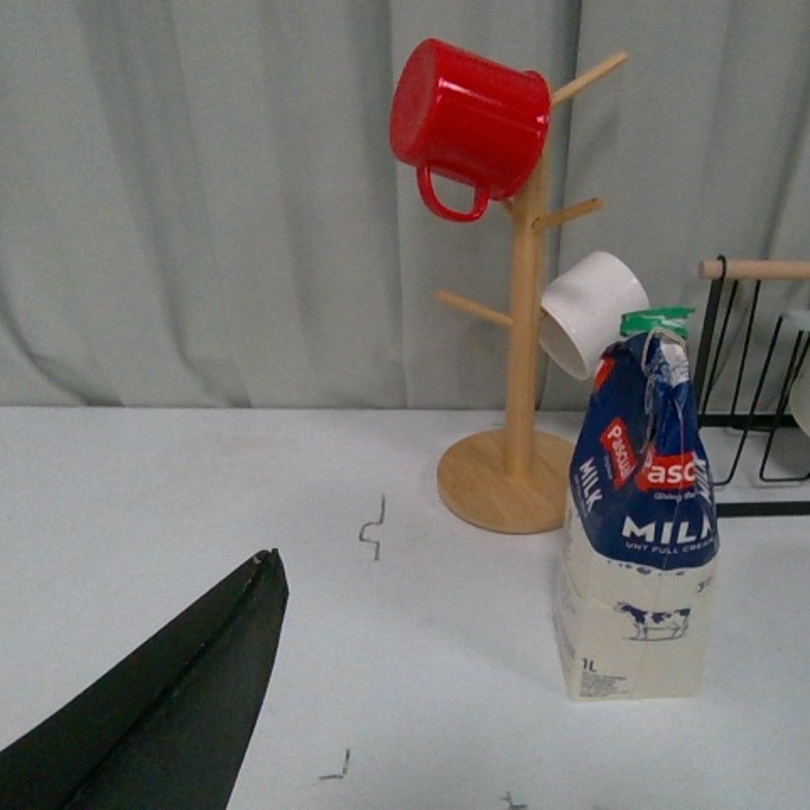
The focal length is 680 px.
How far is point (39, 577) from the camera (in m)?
0.450
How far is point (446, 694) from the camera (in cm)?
37.7
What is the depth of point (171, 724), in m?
0.071
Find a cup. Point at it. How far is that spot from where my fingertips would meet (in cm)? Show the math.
Where the fingertips would meet: pixel (547, 557), depth ≈ 10.2 cm
Cup: pixel (471, 117), depth ≈ 35.9 cm
Forward = object depth − fingertip depth = 35.9 − 10.2 = 25.7 cm
Right of the fingertips ≈ -1.8 cm
Down from the fingertips ≈ -18.1 cm
Total distance = √(forward² + right² + down²) = √(25.7² + (-1.8)² + (-18.1)²) = 31.5 cm
